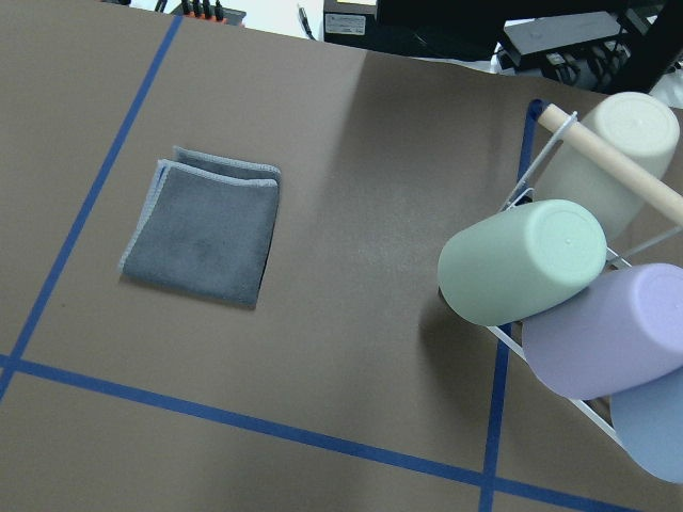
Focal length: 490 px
The depth of pixel (521, 32) is 55.1 centimetres.
From where the picture was taken, pixel (224, 79) is about 51.8 centimetres away.
In camera coordinates, pixel (527, 275) has a depth of 29.0 centimetres.
